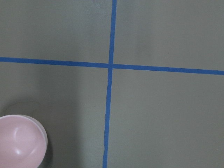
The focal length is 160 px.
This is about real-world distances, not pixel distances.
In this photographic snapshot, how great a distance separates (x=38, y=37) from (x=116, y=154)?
0.317 metres

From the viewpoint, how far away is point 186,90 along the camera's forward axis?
1.254 ft

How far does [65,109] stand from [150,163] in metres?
0.233

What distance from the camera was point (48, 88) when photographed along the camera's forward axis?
360 mm

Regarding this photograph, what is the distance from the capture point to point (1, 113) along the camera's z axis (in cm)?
35.6

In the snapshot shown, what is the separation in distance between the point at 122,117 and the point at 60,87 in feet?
0.511

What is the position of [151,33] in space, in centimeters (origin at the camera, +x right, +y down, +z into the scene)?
(9.1, -11.5, 37.3)

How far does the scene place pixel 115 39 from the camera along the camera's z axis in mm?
367

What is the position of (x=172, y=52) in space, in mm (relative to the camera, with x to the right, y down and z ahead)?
(141, -72, 377)

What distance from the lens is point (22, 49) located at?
0.354 m

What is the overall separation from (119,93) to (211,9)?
0.297 m

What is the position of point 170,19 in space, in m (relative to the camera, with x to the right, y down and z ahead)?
(0.136, -0.150, 0.375)

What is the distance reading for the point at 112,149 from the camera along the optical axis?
1.226 ft

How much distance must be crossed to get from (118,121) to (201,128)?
0.203m

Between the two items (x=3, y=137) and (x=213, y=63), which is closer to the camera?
(x=3, y=137)

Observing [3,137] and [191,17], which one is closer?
[3,137]

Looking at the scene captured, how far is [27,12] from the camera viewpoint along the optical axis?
1.157 ft

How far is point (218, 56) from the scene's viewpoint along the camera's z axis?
385 mm

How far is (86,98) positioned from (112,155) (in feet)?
0.479

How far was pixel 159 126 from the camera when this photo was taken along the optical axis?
380mm
